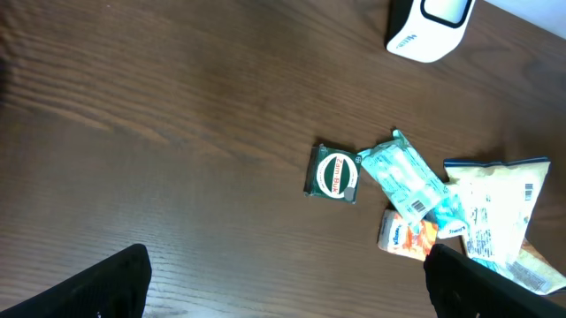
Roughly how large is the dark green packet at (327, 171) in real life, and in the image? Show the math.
Physical span ~ 6.4 cm
Endpoints: (308, 168), (358, 177)
Span in pixels = sqrt((358 - 308)**2 + (177 - 168)**2) = 51 px
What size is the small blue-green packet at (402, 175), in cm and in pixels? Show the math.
Physical span ~ 10.6 cm
Endpoints: (378, 145), (430, 209)
Span in pixels = sqrt((430 - 378)**2 + (209 - 145)**2) = 82 px
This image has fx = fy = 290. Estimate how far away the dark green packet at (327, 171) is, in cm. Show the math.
Depth = focal length * physical span / span in pixels = 290 * 6.4 / 51 = 36.4 cm
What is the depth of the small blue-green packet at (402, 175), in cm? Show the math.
Depth = focal length * physical span / span in pixels = 290 * 10.6 / 82 = 37.5 cm
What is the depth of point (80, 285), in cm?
7.0
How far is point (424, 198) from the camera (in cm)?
37.3
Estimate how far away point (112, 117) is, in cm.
31.0
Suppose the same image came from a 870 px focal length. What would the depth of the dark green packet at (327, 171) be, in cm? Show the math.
Depth = focal length * physical span / span in pixels = 870 * 6.4 / 51 = 109.2 cm
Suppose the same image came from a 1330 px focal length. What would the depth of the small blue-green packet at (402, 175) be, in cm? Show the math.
Depth = focal length * physical span / span in pixels = 1330 * 10.6 / 82 = 171.9 cm
